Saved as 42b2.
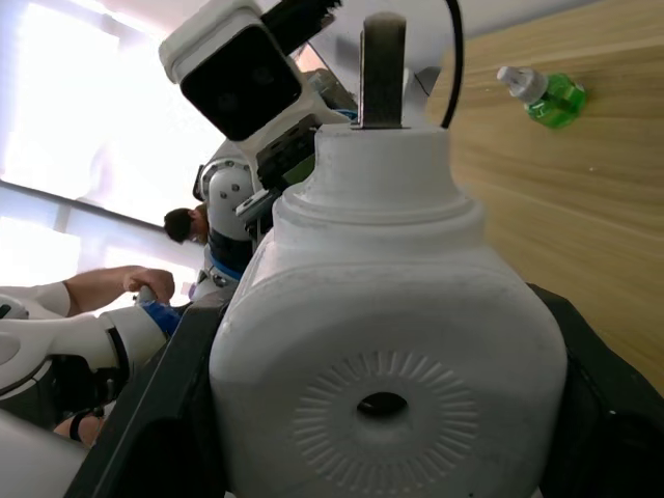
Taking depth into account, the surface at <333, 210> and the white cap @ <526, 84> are 37.6 centimetres apart.
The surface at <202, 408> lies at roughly 6.1 centimetres from the camera.
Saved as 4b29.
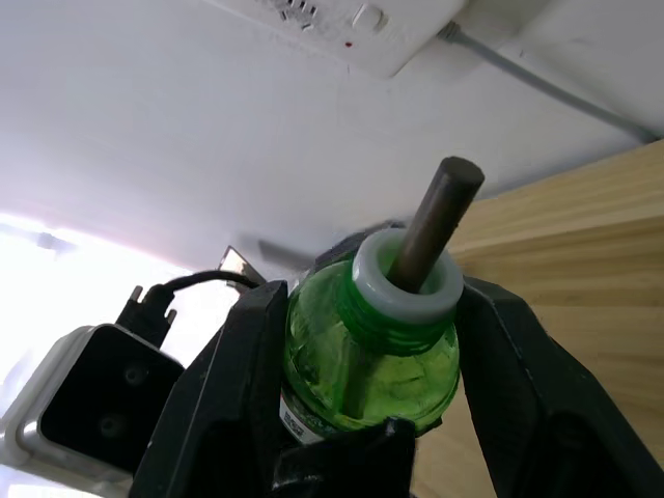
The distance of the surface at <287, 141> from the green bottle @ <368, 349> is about 46.2 centimetres.
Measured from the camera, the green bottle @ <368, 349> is 8.2 centimetres away.
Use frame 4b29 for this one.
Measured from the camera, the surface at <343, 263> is 9.2 centimetres away.
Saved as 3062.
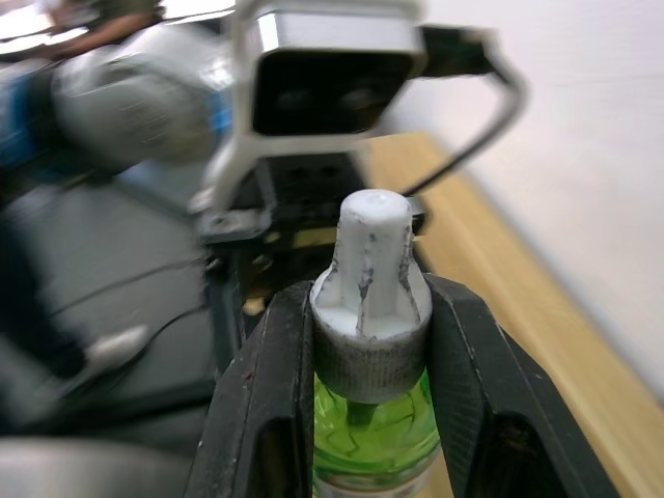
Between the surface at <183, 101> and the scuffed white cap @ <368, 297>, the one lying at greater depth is the surface at <183, 101>.
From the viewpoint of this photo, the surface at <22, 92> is 20.7 centimetres away.
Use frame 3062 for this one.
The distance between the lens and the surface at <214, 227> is 13.2 centimetres.
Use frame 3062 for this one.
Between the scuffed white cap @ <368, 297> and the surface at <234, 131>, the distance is 7.6 centimetres.
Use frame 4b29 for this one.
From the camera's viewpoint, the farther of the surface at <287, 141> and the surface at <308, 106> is the surface at <287, 141>.
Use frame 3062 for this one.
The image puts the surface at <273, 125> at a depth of 11.9 centimetres.
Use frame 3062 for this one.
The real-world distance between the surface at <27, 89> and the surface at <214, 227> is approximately 16.0 centimetres.
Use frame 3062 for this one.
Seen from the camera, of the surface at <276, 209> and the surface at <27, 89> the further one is the surface at <27, 89>.
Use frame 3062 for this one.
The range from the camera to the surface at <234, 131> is 12.5 centimetres.
